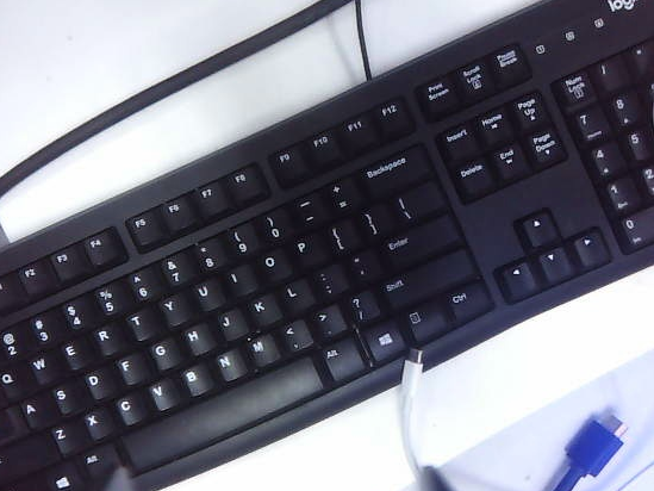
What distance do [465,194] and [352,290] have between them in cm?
7.6

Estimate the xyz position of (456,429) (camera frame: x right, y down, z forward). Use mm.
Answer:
(72, 102, 299)

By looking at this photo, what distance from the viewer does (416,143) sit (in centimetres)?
28.0

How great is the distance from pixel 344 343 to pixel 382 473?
0.267ft

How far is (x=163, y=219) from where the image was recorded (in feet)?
0.936

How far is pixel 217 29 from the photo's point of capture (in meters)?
0.306

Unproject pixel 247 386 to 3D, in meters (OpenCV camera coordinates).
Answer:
(-0.042, 0.075, 0.284)

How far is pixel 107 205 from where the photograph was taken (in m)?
0.288

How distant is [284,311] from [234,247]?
0.140 feet

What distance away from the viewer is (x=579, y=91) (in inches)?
10.93

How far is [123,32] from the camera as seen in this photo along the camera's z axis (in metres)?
0.309

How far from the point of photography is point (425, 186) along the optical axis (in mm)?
279

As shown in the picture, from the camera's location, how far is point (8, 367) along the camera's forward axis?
0.289 meters

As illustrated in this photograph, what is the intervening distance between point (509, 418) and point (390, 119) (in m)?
0.175

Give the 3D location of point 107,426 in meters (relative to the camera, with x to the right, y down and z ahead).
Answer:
(-0.117, 0.096, 0.287)

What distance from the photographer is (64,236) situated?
288 mm

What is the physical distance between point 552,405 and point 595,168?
15.5cm

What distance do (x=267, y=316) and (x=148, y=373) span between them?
71mm
